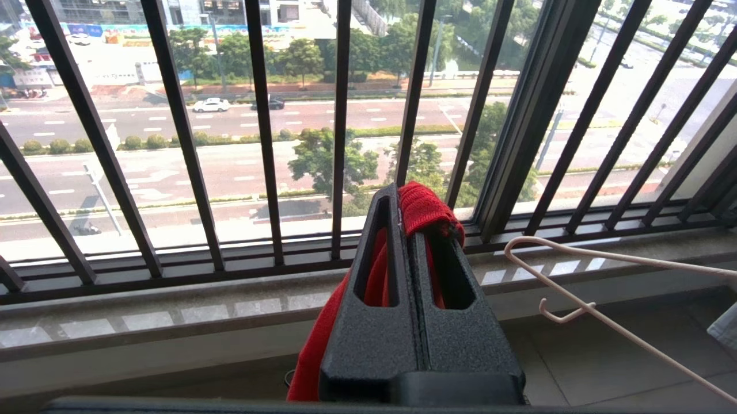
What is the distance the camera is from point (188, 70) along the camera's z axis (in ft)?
1.85

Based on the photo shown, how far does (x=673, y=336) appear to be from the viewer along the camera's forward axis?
1181 millimetres

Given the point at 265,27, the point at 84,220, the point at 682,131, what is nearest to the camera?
the point at 265,27

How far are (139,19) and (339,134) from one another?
33.2cm

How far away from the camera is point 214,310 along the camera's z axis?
825mm

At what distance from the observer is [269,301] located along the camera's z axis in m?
0.85

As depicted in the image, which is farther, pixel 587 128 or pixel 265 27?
pixel 587 128

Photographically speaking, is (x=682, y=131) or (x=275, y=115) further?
(x=682, y=131)

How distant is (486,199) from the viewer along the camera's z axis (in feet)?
3.08

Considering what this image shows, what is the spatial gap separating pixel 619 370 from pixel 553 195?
610mm

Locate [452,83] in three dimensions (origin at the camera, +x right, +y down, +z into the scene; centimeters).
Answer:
(15.4, -23.6, 67.9)

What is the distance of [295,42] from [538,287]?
0.84 m

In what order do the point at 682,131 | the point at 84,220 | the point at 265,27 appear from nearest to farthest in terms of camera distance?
the point at 265,27 < the point at 84,220 < the point at 682,131

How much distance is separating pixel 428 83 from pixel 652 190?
81.6cm

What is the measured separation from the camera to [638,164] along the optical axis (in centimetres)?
95.1

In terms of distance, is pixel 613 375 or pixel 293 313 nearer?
pixel 293 313

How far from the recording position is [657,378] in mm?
1070

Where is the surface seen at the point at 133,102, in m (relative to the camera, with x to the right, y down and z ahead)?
(-0.368, -0.173, 0.582)

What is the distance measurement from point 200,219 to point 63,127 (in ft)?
0.89

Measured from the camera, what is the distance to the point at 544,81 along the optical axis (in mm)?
707

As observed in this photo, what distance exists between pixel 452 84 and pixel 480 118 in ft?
0.28

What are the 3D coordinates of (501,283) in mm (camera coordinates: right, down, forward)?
(338, 181, 948)

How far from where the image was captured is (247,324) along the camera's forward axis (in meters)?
0.81
